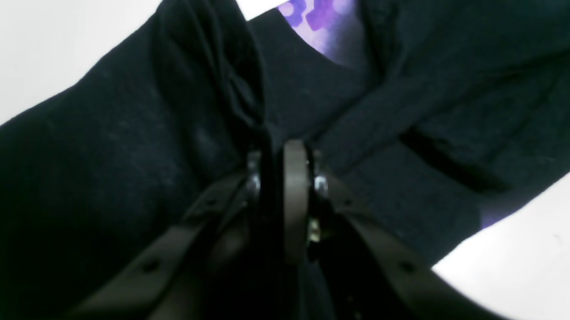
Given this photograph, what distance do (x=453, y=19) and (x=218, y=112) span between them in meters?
0.136

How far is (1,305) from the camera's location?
0.444ft

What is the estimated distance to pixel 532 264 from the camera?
158 millimetres

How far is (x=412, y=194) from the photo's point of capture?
144 mm

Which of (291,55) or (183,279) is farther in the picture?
(291,55)

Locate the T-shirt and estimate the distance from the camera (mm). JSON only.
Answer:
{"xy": [98, 180], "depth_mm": 137}

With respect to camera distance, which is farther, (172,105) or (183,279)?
(172,105)

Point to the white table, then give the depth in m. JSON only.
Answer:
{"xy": [542, 263], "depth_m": 0.158}

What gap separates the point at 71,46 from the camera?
0.562ft

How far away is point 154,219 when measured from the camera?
0.139 m

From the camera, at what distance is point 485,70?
0.151 m

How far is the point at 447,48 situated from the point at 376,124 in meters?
0.059

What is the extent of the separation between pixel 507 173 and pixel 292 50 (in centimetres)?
12.8

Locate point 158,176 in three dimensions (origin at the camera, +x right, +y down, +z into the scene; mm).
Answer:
(-63, 8, 140)

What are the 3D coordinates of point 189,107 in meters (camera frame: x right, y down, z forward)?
(-0.048, -0.026, 0.142)

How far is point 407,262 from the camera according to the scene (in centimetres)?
6.2

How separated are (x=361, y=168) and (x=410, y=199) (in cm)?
2.8

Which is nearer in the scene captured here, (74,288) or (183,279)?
(183,279)

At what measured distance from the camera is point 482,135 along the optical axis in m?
0.147
